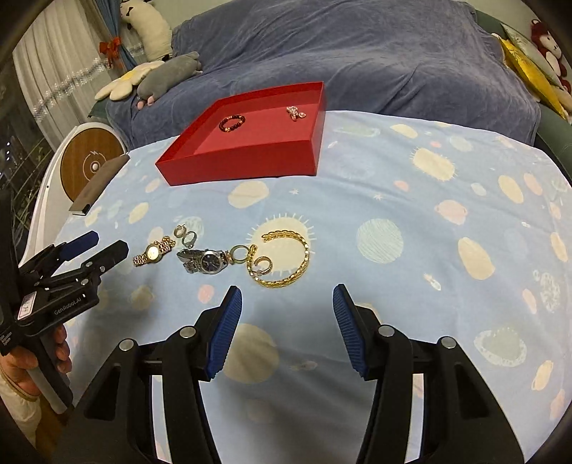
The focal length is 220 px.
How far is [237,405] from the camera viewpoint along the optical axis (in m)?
0.13

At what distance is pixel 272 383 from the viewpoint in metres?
0.13

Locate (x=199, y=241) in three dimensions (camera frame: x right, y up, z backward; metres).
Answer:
(-0.097, -0.011, -0.233)

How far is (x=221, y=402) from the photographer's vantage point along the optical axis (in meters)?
0.13

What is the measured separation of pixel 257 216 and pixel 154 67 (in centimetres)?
135.2

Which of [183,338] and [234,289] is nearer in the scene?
[183,338]

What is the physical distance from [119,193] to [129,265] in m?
0.23

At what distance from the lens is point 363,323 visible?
0.270ft

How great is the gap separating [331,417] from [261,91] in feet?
1.66

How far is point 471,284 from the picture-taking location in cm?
14.0

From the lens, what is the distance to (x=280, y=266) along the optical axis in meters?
0.20

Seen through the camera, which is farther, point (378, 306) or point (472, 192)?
point (472, 192)

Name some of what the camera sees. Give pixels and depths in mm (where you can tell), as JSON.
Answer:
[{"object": "red tray", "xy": [250, 161], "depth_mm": 254}, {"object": "gold watch", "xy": [153, 252], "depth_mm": 227}, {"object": "silver watch", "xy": [206, 262], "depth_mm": 202}, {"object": "dark bead bracelet", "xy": [232, 122]}, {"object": "gold chain bangle", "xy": [286, 259]}]

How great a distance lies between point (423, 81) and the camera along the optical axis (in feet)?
1.71

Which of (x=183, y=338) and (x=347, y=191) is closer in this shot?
(x=183, y=338)

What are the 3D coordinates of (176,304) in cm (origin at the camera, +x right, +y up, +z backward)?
(-10.8, -7.2, -19.0)

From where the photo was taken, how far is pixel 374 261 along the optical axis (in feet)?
0.59

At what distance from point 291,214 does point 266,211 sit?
2.9cm
